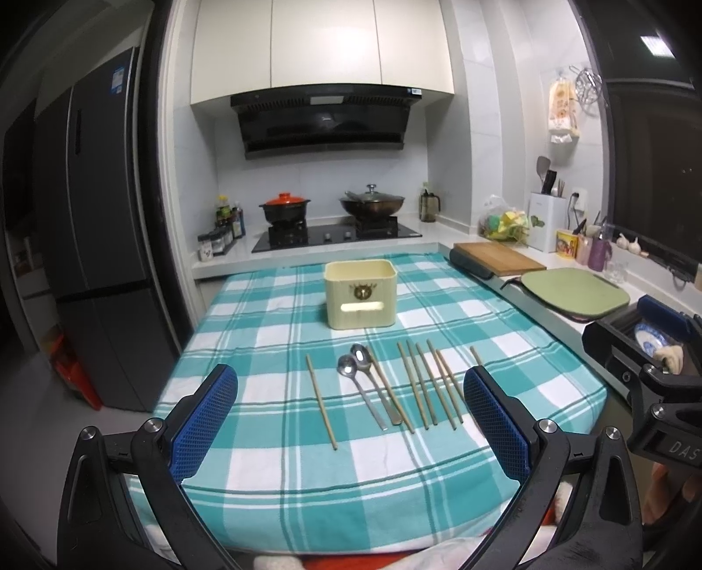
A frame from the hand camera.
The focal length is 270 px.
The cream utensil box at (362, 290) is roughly 0.154 m across.
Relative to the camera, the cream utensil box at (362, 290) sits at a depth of 0.578 m.
